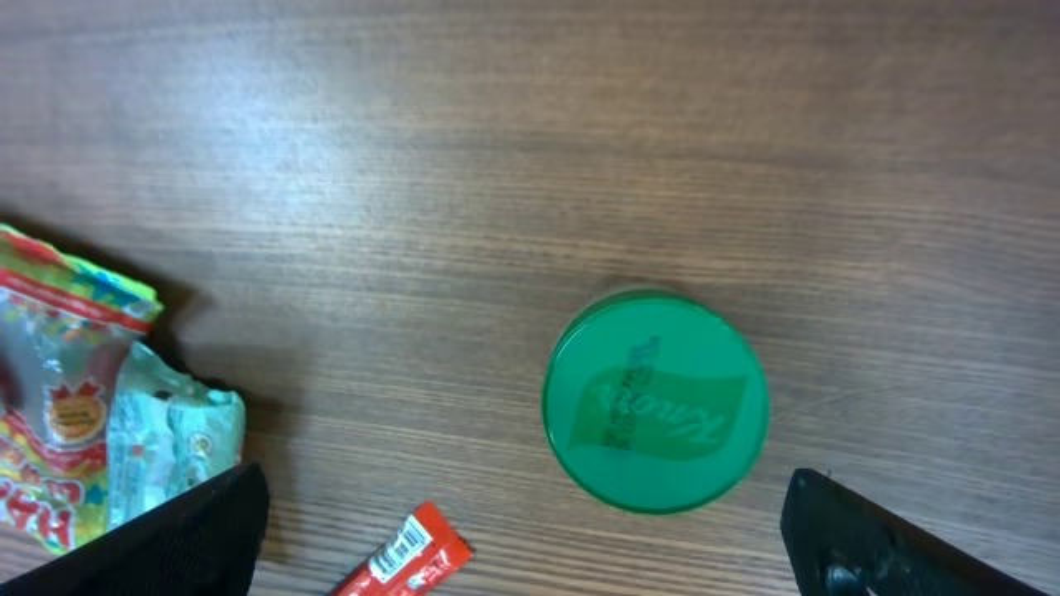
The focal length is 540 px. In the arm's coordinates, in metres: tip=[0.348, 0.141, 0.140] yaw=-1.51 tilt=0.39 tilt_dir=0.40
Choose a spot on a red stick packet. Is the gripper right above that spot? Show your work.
Red stick packet: at (421, 557)
Spot straight below the gripper: (555, 401)
Error right in the picture ≈ -0.071 m
Error up in the picture ≈ -0.101 m
Picture right, in the arm's axes = (cos(yaw), sin(yaw)) = (cos(-1.51), sin(-1.51)) = (0.061, -0.998)
Picture up, in the arm's axes = (-sin(yaw), cos(yaw)) = (0.998, 0.061)
Move = error right × picture right + error up × picture up = -0.071 × (0.061, -0.998) + (-0.101) × (0.998, 0.061) = (-0.105, 0.065) m
Goal = tip + move = (0.348, 0.141) + (-0.105, 0.065) = (0.243, 0.206) m
Length of the move = √((-0.105)² + 0.065²) = 0.123 m
Lined up (within 0.02 m)? 0.123 ≥ 0.02, so no
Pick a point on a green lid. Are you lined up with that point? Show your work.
Green lid: at (656, 396)
Spot straight below the gripper: (555, 401)
Error right in the picture ≈ 0.029 m
Error up in the picture ≈ 0.003 m
Picture right, in the arm's axes = (cos(yaw), sin(yaw)) = (cos(-1.51), sin(-1.51)) = (0.061, -0.998)
Picture up, in the arm's axes = (-sin(yaw), cos(yaw)) = (0.998, 0.061)
Move = error right × picture right + error up × picture up = 0.029 × (0.061, -0.998) + 0.003 × (0.998, 0.061) = (0.005, -0.029) m
Goal = tip + move = (0.348, 0.141) + (0.005, -0.029) = (0.353, 0.112) m
Length of the move = √(0.005² + (-0.029)²) = 0.029 m
Lined up (within 0.02 m)? 0.029 ≥ 0.02, so no
